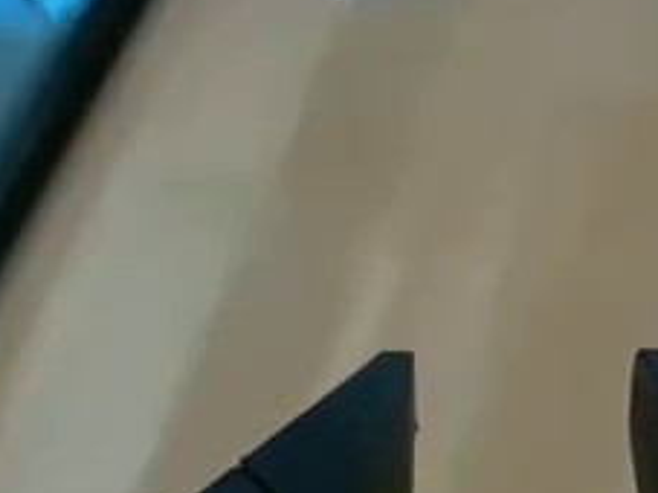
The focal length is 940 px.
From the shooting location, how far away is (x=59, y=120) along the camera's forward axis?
37.7cm

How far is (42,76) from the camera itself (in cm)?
38.5

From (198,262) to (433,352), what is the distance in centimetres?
9.5

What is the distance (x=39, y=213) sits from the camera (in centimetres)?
36.2

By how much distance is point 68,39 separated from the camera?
39.2 cm

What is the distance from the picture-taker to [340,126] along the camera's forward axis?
31.0 cm

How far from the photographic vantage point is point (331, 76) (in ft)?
1.066

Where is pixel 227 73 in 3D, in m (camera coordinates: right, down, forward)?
(-0.036, -0.064, 0.353)

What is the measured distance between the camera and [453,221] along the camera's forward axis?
0.266 metres

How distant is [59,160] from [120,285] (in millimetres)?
78

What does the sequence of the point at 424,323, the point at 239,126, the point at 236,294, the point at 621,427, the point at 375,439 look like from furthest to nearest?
1. the point at 239,126
2. the point at 236,294
3. the point at 424,323
4. the point at 621,427
5. the point at 375,439

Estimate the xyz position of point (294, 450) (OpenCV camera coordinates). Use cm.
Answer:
(-0.3, 1.6, 7.6)

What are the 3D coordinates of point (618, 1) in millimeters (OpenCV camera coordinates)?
(89, -76, 279)

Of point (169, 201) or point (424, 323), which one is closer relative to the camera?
point (424, 323)

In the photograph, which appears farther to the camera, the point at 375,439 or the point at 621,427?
the point at 621,427

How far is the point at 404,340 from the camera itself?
0.831 feet

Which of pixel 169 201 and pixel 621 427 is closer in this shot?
pixel 621 427

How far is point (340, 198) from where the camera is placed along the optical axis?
0.293m

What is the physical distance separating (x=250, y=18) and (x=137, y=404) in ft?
0.515

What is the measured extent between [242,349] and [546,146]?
0.106 meters

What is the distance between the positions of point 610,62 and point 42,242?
0.210 m

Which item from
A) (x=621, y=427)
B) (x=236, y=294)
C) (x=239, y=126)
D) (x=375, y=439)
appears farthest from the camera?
(x=239, y=126)

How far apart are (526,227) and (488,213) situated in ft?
0.043
